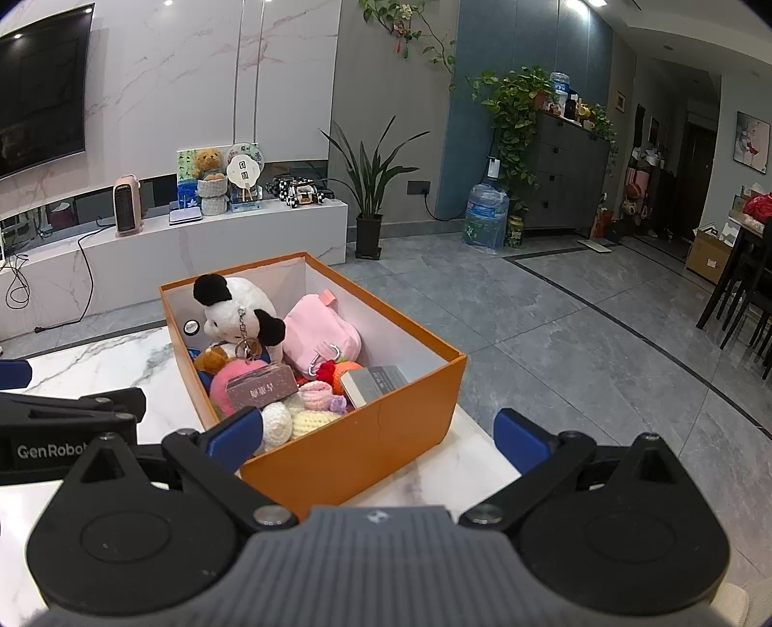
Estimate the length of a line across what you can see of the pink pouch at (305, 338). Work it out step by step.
True span ≈ 8.5 cm
Opposite edges: (282, 348), (346, 321)
Span in the image = √((346 − 282)² + (348 − 321)²) = 69 px
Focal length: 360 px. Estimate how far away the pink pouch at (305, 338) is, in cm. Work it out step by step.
Distance = focal length × true span ÷ span in the image = 360 × 8.5 ÷ 69 = 44.3 cm
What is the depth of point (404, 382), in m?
0.39
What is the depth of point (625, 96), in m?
2.68
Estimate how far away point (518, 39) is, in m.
1.80
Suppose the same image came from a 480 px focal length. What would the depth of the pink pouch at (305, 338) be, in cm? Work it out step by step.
Distance = focal length × true span ÷ span in the image = 480 × 8.5 ÷ 69 = 59.1 cm
